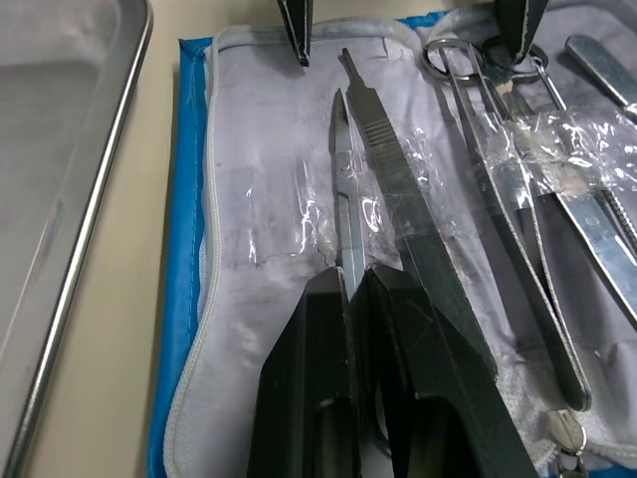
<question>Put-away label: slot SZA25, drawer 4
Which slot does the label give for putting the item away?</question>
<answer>Slot SZA25</answer>
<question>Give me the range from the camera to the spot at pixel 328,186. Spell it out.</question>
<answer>Twelve centimetres.</answer>
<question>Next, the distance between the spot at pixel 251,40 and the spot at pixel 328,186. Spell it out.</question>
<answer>Eight centimetres.</answer>
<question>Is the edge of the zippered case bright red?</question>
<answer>No, the edge of the case is blue.</answer>
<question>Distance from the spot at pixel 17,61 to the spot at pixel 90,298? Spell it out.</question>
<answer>Thirteen centimetres.</answer>
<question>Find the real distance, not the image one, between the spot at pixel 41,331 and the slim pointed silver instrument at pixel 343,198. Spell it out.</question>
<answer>Nine centimetres.</answer>
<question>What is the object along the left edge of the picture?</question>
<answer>A shiny metal tray</answer>
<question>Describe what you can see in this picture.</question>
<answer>An open blue zippered case with a pale lining lies on a cream-coloured surface, holding several metal instruments under clear plastic strips. Black gripper fingers reach in from the bottom around one of the instruments. Part of a metal tray is visible beside the case.</answer>
